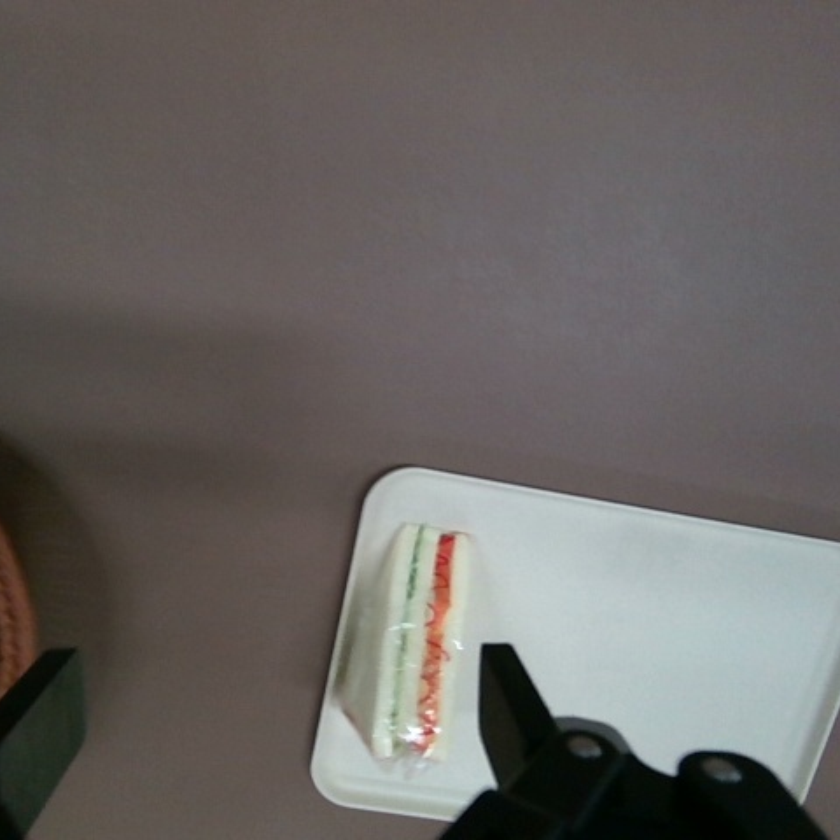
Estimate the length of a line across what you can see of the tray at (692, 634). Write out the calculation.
Real size ~ 38.2 cm
Edge pixels: (338, 629), (834, 717)
Size in the image = sqrt((834 - 338)**2 + (717 - 629)**2) = 504 px
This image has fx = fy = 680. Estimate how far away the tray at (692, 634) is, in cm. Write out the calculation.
Distance = focal length * real size / size in the image = 680 * 38.2 / 504 = 51.5 cm
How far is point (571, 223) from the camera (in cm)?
43.1
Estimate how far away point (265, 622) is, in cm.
48.1
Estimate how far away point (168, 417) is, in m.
0.448
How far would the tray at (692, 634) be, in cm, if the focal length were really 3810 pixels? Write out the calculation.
Distance = focal length * real size / size in the image = 3810 * 38.2 / 504 = 288.8 cm
